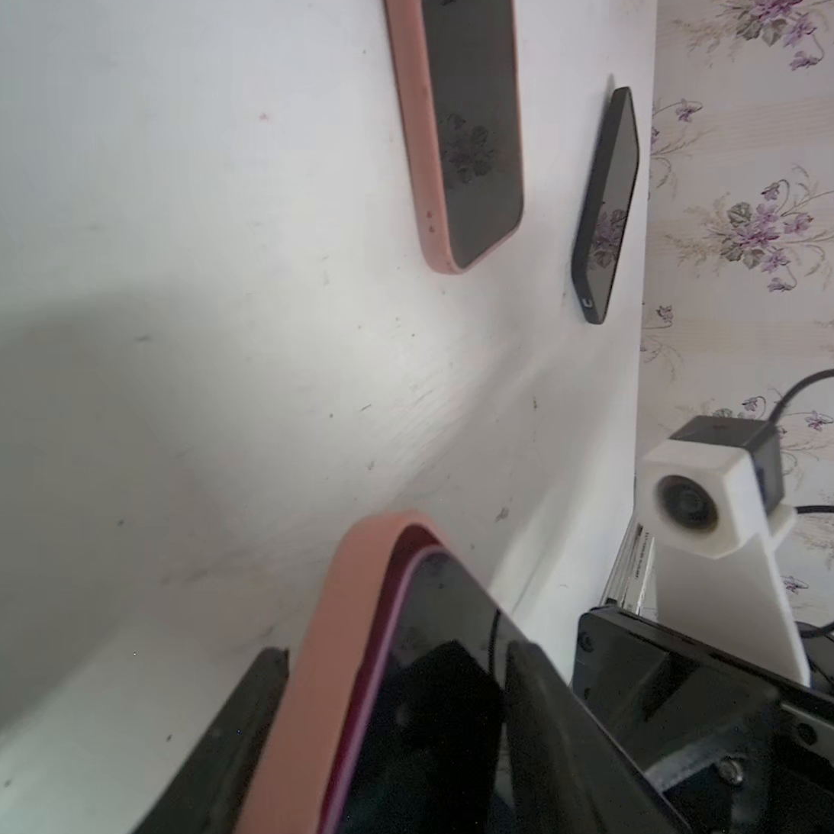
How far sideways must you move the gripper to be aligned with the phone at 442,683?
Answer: 0.6 cm right.
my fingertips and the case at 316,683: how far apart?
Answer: 3.0 cm.
